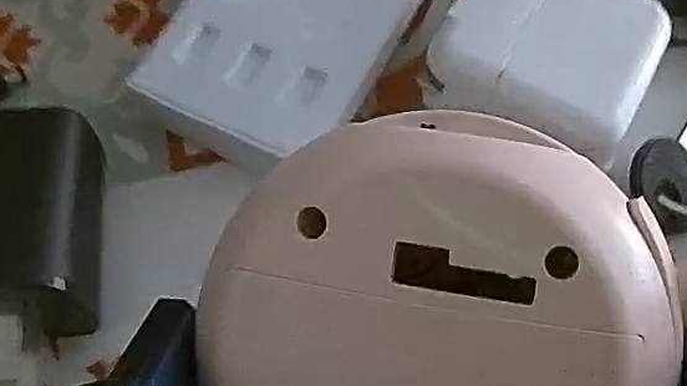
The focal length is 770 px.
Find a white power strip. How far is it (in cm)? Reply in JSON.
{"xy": [295, 15], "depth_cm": 17.0}
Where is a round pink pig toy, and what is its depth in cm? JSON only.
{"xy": [438, 345], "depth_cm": 9.3}
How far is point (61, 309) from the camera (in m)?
0.13
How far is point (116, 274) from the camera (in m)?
0.15
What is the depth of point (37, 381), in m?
0.14
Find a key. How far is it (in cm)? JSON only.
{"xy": [675, 158], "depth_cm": 16.6}
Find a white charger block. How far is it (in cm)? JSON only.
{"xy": [550, 52], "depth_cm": 15.4}
